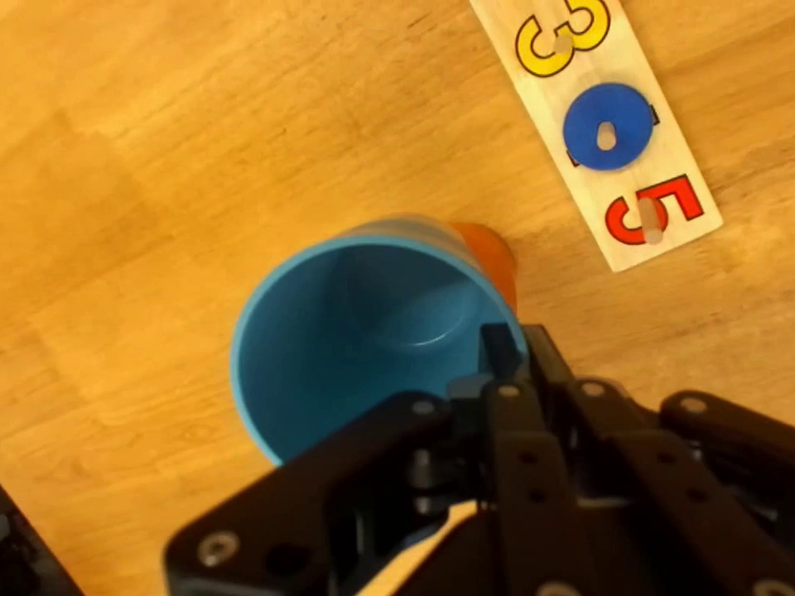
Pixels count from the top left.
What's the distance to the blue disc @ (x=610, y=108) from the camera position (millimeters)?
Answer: Roughly 263mm.
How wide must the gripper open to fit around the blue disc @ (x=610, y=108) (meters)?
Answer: roughly 0.038m
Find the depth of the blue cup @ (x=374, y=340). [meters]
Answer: The depth is 0.241m.
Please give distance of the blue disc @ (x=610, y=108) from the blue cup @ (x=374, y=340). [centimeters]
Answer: approx 14.3cm
